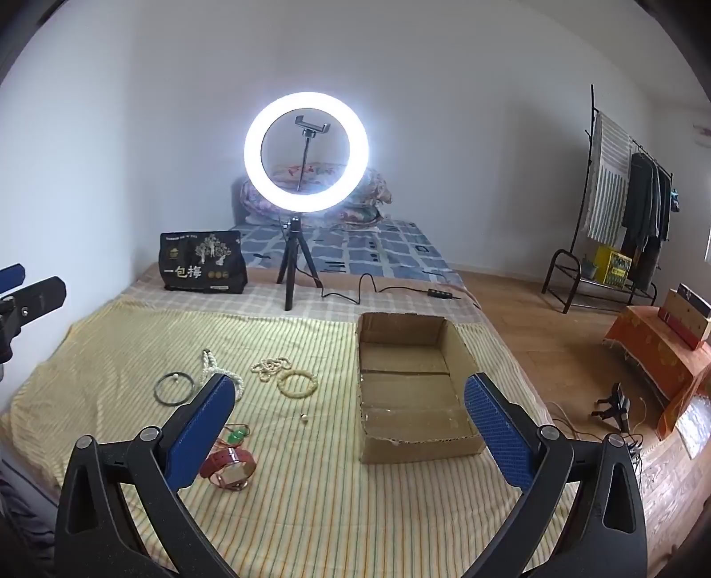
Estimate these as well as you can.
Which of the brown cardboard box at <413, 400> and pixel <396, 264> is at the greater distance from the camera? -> pixel <396, 264>
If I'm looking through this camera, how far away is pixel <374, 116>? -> 4.8 feet
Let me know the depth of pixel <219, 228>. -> 3.8 feet
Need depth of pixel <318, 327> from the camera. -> 1.7 feet
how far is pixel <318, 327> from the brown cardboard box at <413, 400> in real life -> 0.8 feet
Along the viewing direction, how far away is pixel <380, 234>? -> 4.5 feet
